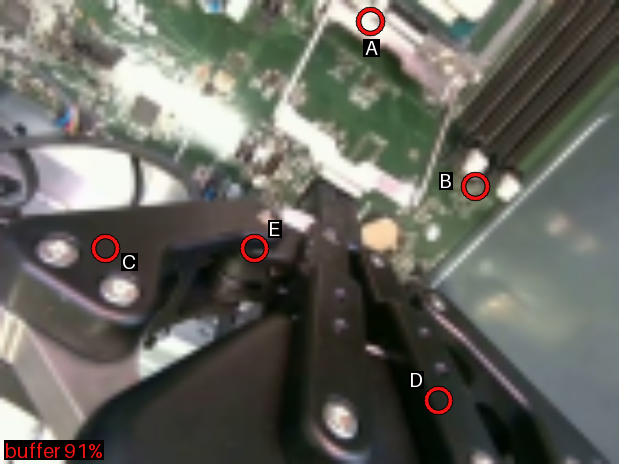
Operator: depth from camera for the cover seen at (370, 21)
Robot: about 6.5 inches
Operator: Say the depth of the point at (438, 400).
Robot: about 3.0 inches
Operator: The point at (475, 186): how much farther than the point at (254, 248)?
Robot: about 3.9 inches
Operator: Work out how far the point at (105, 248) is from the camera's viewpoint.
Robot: about 2.9 inches
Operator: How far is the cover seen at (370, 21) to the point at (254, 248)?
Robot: about 4.2 inches
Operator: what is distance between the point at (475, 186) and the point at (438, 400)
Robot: about 6.1 inches
